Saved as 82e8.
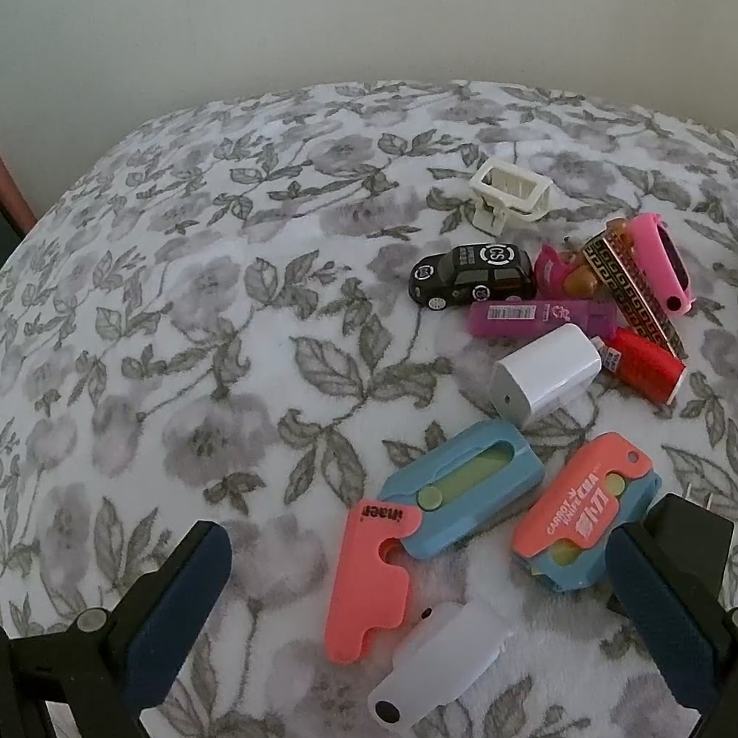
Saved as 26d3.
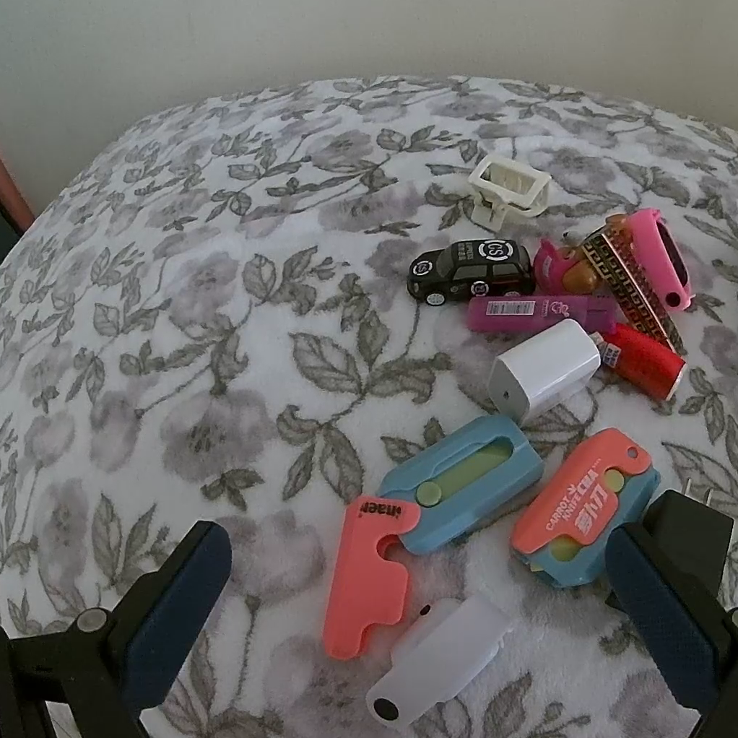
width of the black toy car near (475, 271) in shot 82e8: 0.032 metres
